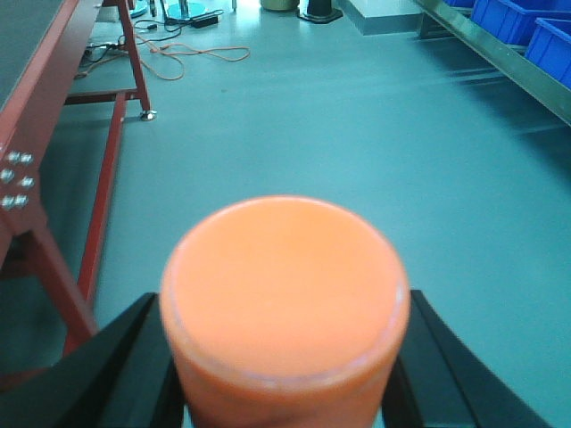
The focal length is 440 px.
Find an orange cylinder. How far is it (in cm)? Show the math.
Position in the image: (286, 286)
Edge pixels: (161, 312), (409, 312)
Size in pixels = 409 - 161 = 248 px
Actual size: about 4.8 cm
Depth = focal length * actual size / size in pixels = 440 * 4.8 / 248 = 8.5 cm
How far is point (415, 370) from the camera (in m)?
0.091
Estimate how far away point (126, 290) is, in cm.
136.7
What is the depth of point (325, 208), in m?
0.104
